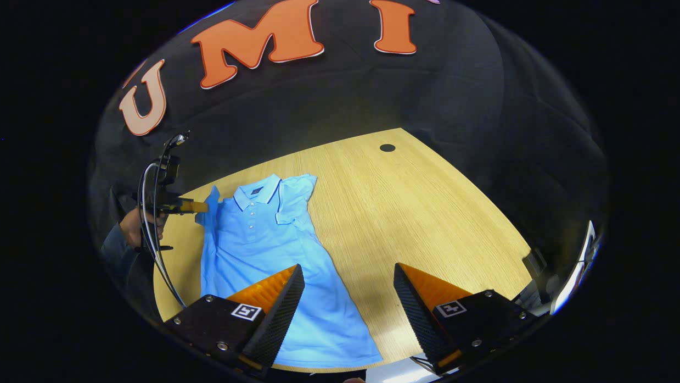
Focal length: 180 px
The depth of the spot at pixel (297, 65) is 14 in.
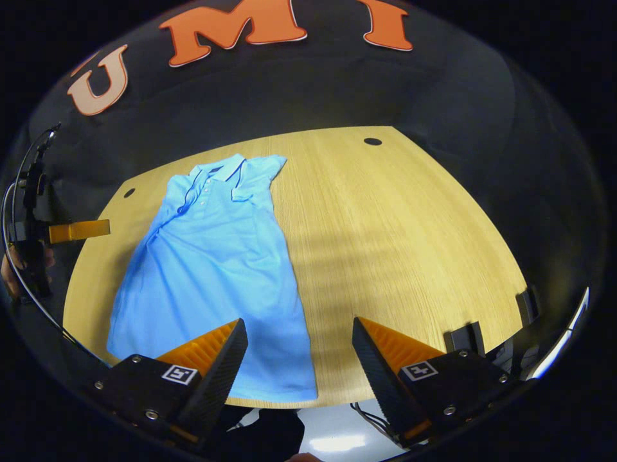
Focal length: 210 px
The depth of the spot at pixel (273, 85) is 17 in.
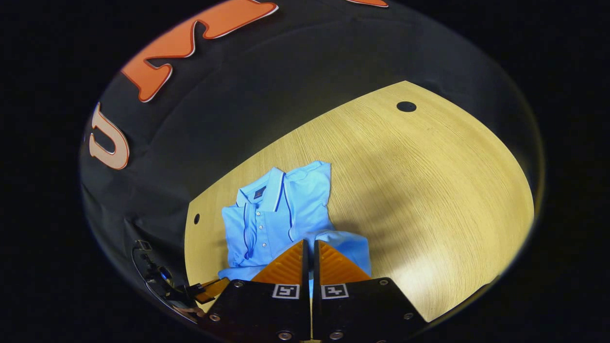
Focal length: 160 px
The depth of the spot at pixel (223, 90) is 11 in.
